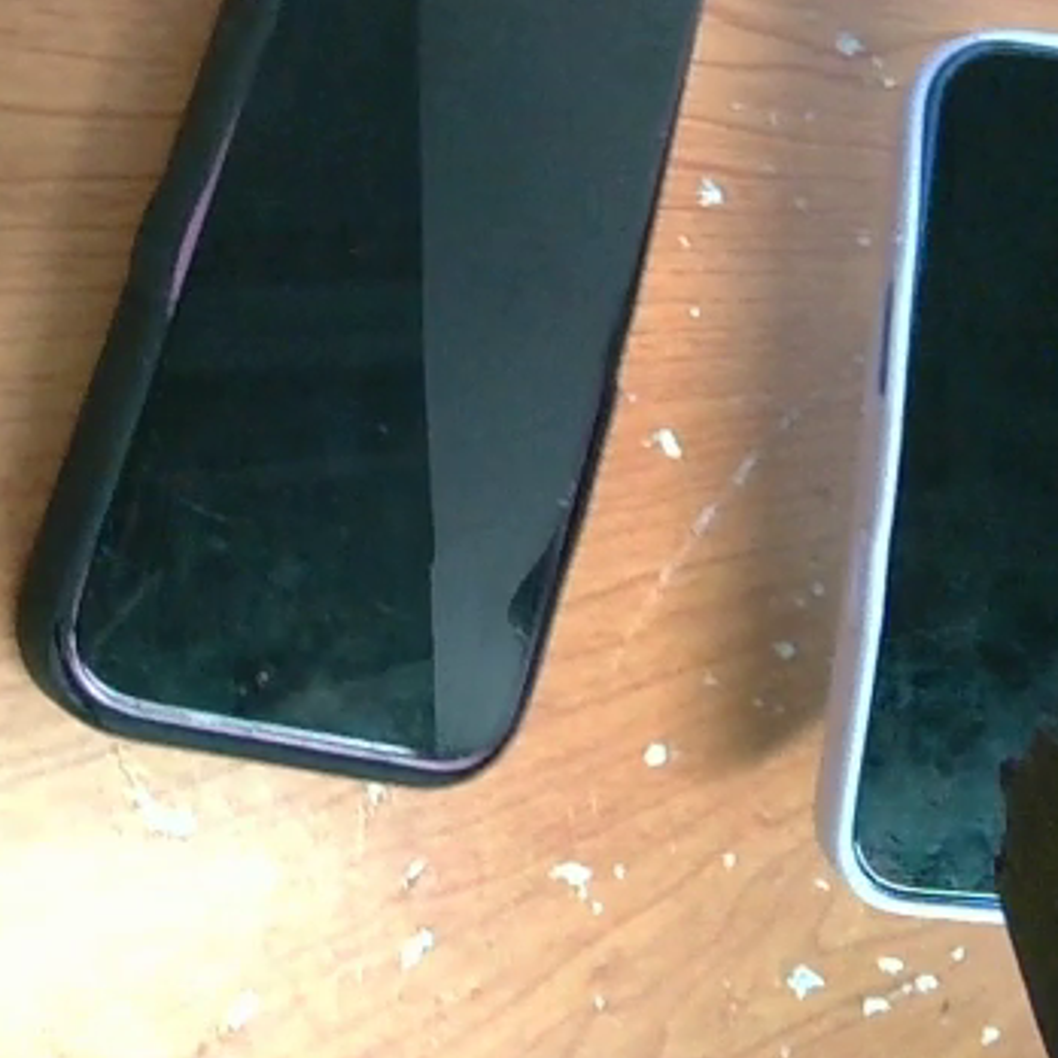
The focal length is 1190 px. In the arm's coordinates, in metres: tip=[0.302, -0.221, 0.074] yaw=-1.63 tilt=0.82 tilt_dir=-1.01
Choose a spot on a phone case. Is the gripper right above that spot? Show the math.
Phone case: pixel (855, 646)
Where the gripper would land: (140, 669)
Gap right in the picture ≈ 0.126 m
Gap up in the picture ≈ -0.015 m
Picture right, in the arm's axes = (cos(yaw), sin(yaw)) = (cos(-1.63), sin(-1.63)) = (-0.059, -0.998)
Picture up, in the arm's axes = (-sin(yaw), cos(yaw)) = (0.998, -0.059)
Move = gap right * picture right + gap up * picture up = 0.126 * (-0.059, -0.998) + (-0.015) * (0.998, -0.059) = (-0.022, -0.125) m
New position = tip + move = (0.302, -0.221) + (-0.022, -0.125) = (0.280, -0.346) m
Length of the move = sqrt((-0.022)^2 + (-0.125)^2) = 0.127 m
Lined up (within 0.02 m)? 0.127 >= 0.02, so no
